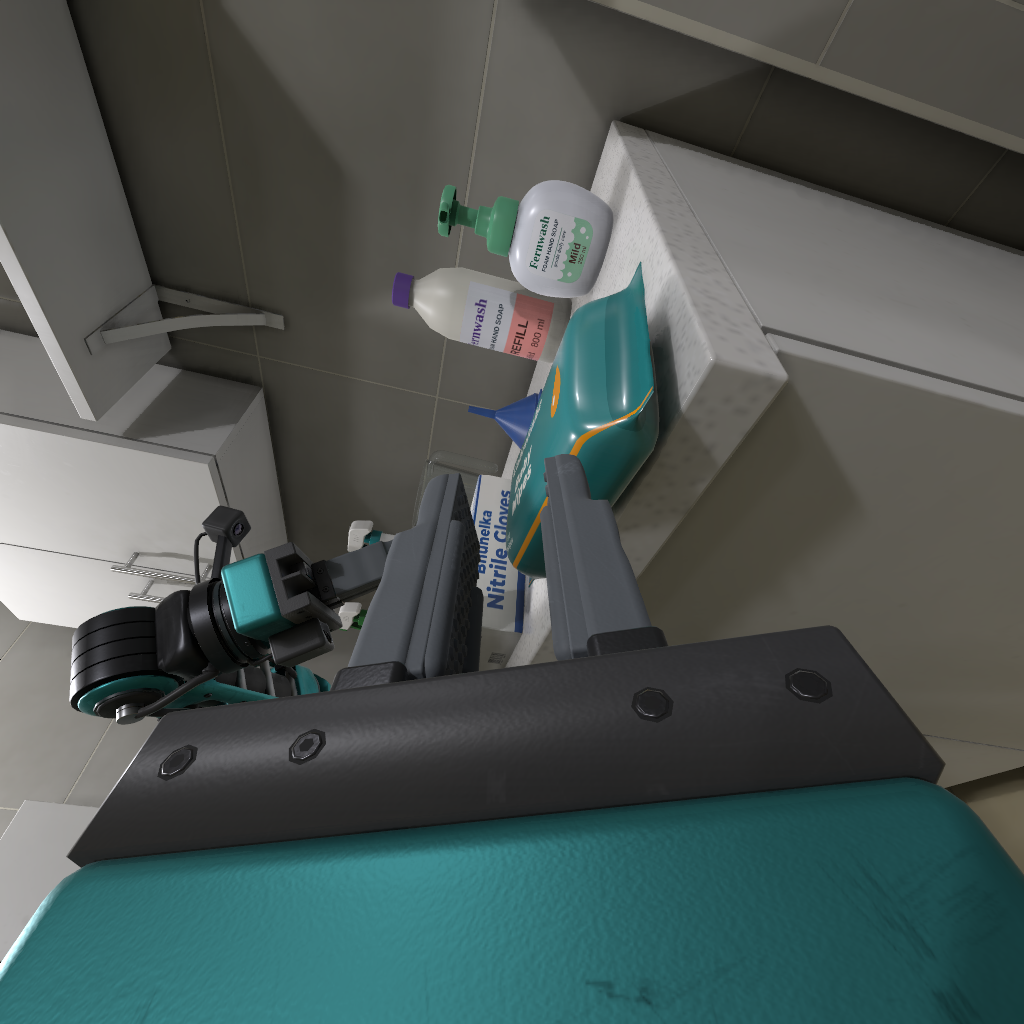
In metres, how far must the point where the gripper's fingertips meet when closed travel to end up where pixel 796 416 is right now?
0.202

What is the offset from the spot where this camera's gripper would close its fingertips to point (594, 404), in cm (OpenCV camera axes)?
(4.0, -5.0, 8.5)

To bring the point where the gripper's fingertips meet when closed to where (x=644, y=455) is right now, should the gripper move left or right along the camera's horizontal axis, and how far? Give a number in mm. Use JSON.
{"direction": "right", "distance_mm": 66}

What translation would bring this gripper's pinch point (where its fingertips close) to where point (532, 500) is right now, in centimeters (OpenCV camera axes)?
(1.3, -0.5, 14.5)

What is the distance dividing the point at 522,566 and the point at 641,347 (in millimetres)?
171

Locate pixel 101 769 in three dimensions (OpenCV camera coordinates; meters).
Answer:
(-0.899, 0.564, 1.080)

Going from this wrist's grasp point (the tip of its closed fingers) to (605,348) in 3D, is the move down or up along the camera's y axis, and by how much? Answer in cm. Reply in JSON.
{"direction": "up", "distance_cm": 8.3}

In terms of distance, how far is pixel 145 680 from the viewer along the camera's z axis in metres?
0.325

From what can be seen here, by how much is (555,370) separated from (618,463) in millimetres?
79

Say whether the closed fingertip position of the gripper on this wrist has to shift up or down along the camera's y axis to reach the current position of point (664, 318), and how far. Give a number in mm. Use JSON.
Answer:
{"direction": "up", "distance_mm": 107}

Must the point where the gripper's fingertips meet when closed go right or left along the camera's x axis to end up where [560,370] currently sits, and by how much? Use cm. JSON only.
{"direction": "right", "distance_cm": 2.8}

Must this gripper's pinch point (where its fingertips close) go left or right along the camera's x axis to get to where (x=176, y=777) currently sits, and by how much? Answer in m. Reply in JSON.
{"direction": "left", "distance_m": 0.042}

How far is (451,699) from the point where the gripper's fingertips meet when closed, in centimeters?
9.3

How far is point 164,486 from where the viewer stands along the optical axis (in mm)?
771

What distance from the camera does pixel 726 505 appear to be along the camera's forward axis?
324 millimetres

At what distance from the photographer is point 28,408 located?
0.718 m

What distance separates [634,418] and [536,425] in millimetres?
105

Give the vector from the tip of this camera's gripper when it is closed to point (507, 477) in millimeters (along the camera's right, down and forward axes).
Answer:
(-8, -60, 733)

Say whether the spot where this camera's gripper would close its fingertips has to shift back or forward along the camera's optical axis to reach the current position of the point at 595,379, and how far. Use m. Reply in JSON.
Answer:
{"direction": "forward", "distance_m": 0.094}

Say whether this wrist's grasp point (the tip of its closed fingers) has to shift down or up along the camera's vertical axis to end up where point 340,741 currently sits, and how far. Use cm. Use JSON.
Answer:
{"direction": "down", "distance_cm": 3.1}
